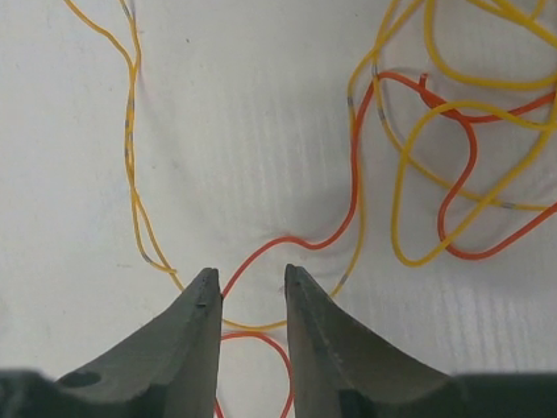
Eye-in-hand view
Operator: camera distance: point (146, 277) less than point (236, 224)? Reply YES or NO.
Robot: NO
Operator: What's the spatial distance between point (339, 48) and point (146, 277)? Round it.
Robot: Straight line: 13 centimeters.
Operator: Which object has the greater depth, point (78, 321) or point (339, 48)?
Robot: The farther one is point (78, 321).
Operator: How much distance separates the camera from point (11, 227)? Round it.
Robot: 28 centimeters, roughly.
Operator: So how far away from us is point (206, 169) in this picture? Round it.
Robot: Somewhere near 20 centimeters.
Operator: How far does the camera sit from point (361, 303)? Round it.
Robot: Somewhere near 18 centimeters.
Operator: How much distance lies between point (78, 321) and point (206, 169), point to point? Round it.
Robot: Somewhere around 12 centimeters.
